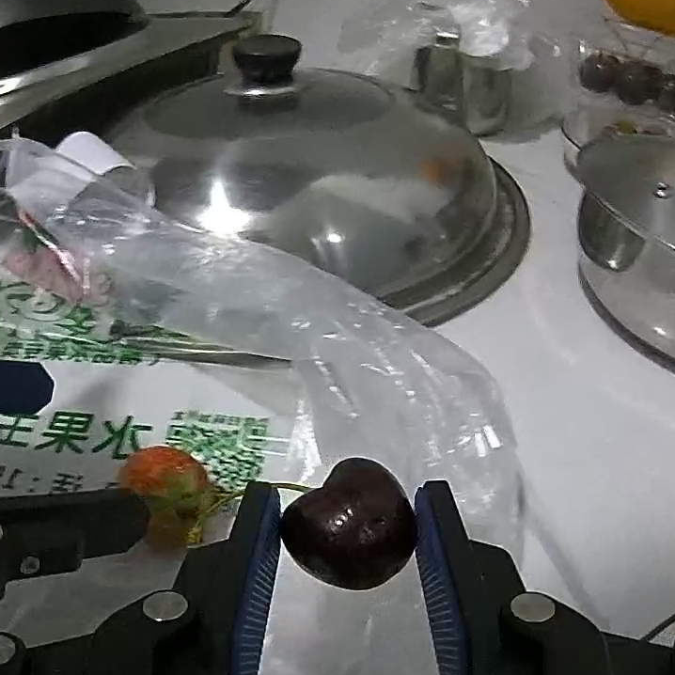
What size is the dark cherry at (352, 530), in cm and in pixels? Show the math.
Physical size: about 2.7 cm
Endpoints: (306, 571), (402, 488)
Apparent size = sqrt((402 - 306)^2 + (571 - 488)^2) = 127 px
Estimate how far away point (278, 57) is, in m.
0.301
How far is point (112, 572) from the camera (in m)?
0.171
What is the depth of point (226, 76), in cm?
33.7
